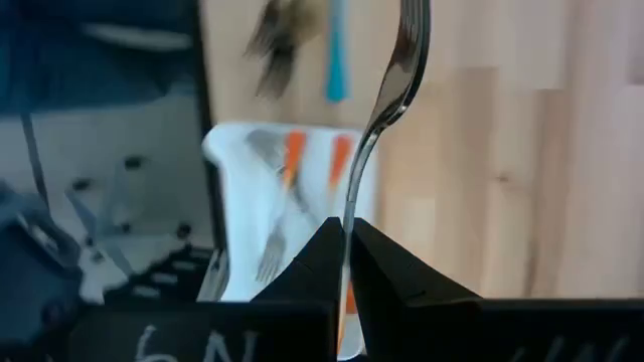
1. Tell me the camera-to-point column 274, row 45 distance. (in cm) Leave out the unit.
31.5
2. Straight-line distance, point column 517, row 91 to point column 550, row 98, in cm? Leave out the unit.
2.5
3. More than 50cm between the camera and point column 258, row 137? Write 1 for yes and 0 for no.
0
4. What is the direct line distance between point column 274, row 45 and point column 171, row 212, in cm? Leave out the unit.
137.4
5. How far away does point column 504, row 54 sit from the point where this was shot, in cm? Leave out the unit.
26.0
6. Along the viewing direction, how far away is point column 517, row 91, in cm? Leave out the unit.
26.3
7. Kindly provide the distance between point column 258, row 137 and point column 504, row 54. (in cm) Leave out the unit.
22.5
